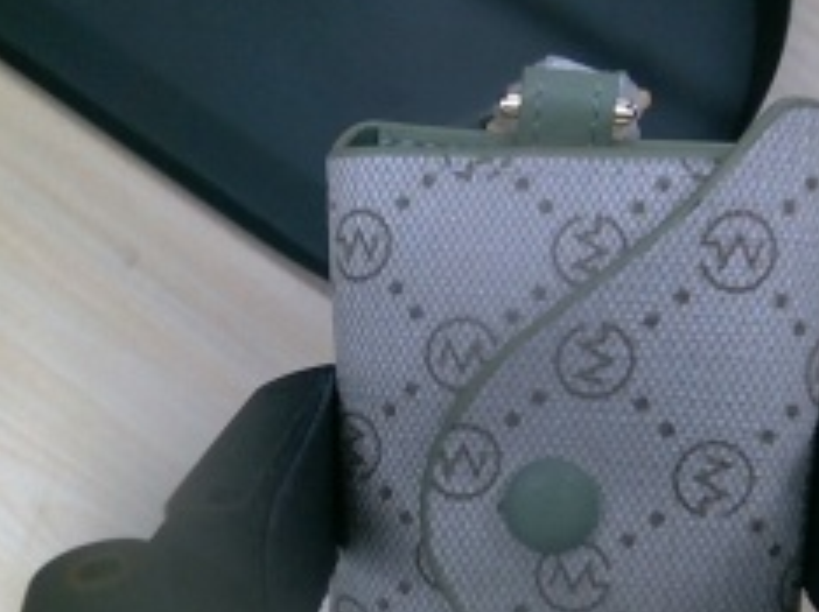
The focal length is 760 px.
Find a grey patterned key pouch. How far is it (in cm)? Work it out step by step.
Position in the image: (586, 480)
Edges: (343, 426), (809, 434)
Size in pixels = sqrt((809 - 343)^2 + (434 - 426)^2) = 466 px
Actual size: about 5.0 cm
Distance from the camera = focal length * actual size / size in pixels = 760 * 5.0 / 466 = 8.2 cm
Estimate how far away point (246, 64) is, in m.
0.217
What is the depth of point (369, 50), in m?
0.212
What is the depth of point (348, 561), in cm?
8.8
